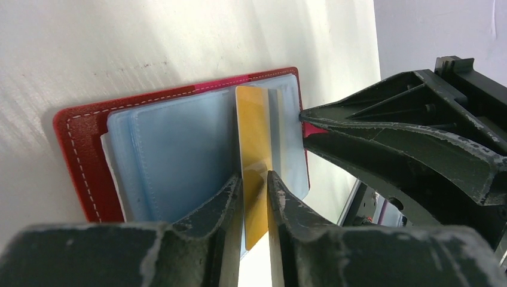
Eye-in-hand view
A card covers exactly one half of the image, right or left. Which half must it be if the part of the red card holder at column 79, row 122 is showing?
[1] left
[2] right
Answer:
[2] right
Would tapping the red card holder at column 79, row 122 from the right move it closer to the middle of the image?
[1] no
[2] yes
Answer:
[1] no
